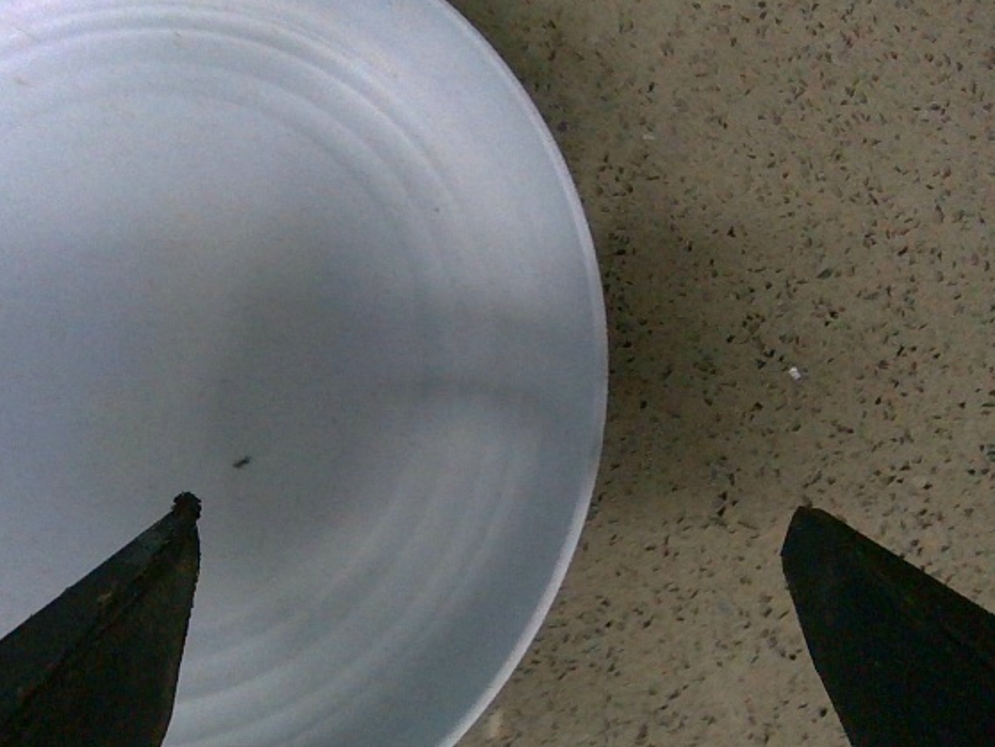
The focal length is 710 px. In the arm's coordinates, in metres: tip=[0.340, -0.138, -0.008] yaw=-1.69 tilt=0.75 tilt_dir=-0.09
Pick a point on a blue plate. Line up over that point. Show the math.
Blue plate: pixel (213, 255)
Going straight down, the gripper lands at: (464, 531)
Offset right in the picture ~ -0.061 m
Offset up in the picture ~ 0.065 m
Picture right, in the arm's axes = (cos(yaw), sin(yaw)) = (cos(-1.69), sin(-1.69)) = (-0.119, -0.993)
Picture up, in the arm's axes = (-sin(yaw), cos(yaw)) = (0.993, -0.119)
Move = offset right * picture right + offset up * picture up = -0.061 * (-0.119, -0.993) + 0.065 * (0.993, -0.119) = (0.072, 0.053) m
New position = tip + move = (0.340, -0.138) + (0.072, 0.053) = (0.412, -0.085) m
Length of the move = sqrt(0.072**2 + 0.053**2) = 0.089 m
Lined up before the move (within 0.02 m)? 0.089 >= 0.02, so no
